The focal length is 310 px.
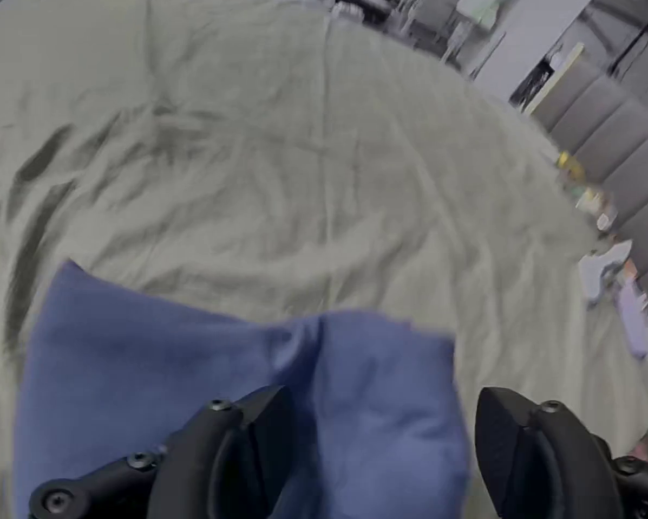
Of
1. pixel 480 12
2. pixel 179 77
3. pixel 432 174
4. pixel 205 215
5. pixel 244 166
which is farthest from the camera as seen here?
pixel 480 12

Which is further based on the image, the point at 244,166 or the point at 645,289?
the point at 645,289

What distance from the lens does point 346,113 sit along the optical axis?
0.360m

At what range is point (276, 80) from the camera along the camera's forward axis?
0.348 metres

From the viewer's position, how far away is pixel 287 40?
450mm

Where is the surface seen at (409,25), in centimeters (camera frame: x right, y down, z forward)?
(98.2, -313.8, 322.0)

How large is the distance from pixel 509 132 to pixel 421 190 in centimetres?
53.8

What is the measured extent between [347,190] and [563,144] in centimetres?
100.3

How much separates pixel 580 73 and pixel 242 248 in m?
1.270

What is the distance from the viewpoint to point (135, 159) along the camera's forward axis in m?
0.211

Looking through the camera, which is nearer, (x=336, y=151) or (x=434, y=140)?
(x=336, y=151)

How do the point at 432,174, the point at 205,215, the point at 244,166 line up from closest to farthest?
1. the point at 205,215
2. the point at 244,166
3. the point at 432,174

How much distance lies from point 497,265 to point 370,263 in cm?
16.8

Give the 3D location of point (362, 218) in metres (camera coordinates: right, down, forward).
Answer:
(0.033, -0.035, 0.263)

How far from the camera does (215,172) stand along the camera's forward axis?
0.234m

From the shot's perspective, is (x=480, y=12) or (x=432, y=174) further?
(x=480, y=12)

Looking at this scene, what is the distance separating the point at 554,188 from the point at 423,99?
0.368 metres

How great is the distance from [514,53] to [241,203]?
330.9cm

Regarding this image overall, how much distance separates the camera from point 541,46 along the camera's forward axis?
1.765 meters

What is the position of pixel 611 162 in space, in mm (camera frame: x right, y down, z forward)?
(844, -298, 610)

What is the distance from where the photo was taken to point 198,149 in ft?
0.787

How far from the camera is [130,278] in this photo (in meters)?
0.167

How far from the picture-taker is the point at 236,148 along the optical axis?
25.6 centimetres
